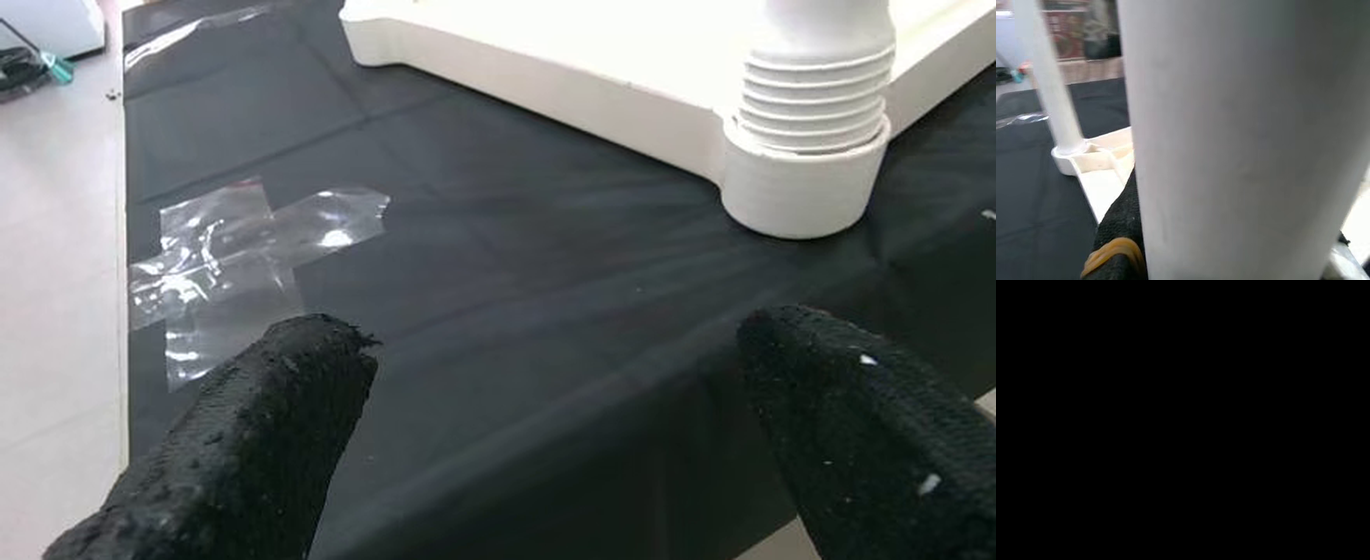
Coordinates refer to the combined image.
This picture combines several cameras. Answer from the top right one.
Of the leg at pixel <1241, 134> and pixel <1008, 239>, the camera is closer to the leg at pixel <1241, 134>.
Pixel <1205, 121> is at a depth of 49 mm.
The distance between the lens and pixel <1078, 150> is 312 mm.
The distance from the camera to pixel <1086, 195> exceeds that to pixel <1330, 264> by 205 mm.
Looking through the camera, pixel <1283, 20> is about 40 mm away.
